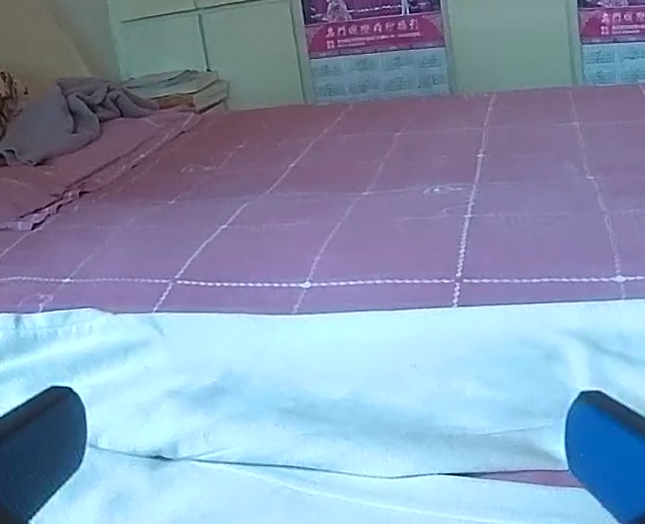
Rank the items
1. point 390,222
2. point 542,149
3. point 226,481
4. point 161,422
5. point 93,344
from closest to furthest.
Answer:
1. point 226,481
2. point 161,422
3. point 93,344
4. point 390,222
5. point 542,149

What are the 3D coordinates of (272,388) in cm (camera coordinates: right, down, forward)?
(-4.0, 10.1, 58.7)

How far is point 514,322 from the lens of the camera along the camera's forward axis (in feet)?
2.036

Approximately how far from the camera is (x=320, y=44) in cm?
203.8

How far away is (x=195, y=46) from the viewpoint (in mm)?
2125

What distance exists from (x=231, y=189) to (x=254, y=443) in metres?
0.656

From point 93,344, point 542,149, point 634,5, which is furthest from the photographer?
point 634,5

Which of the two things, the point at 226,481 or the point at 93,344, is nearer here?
the point at 226,481

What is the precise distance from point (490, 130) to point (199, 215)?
519mm

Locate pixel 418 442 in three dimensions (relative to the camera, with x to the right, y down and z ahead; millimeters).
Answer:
(65, 124, 498)

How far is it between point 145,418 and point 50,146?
0.987 meters

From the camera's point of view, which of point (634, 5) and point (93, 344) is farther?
point (634, 5)

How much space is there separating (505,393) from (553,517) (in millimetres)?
150

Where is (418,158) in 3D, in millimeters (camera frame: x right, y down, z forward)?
(146, -158, 1125)

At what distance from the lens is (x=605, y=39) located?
72.57 inches

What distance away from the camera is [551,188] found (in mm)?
887

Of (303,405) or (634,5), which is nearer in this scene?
(303,405)

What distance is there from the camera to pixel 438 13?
1.925m

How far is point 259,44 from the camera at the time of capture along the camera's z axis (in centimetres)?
207.8

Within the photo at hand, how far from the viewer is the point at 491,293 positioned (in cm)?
67.2

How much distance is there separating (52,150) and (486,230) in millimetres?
939

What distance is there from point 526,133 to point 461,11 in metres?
0.875

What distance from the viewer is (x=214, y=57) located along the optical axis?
212.7 cm
